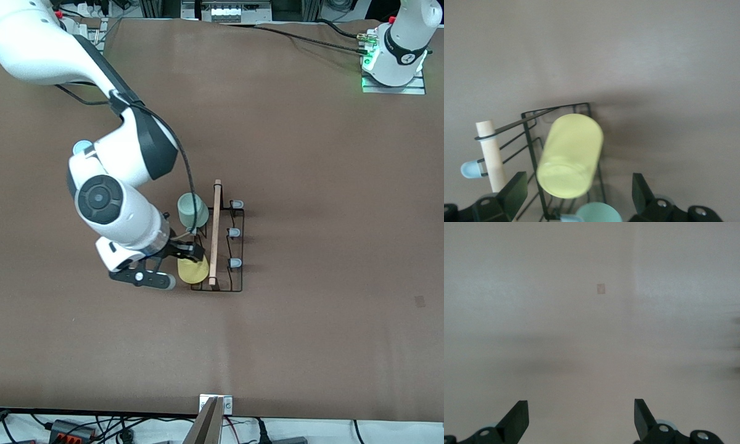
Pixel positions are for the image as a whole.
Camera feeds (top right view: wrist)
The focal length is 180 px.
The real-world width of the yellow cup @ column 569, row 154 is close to 0.066 m.
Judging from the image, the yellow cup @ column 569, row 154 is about 0.105 m long.
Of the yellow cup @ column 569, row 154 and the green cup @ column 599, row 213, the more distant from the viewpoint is the green cup.
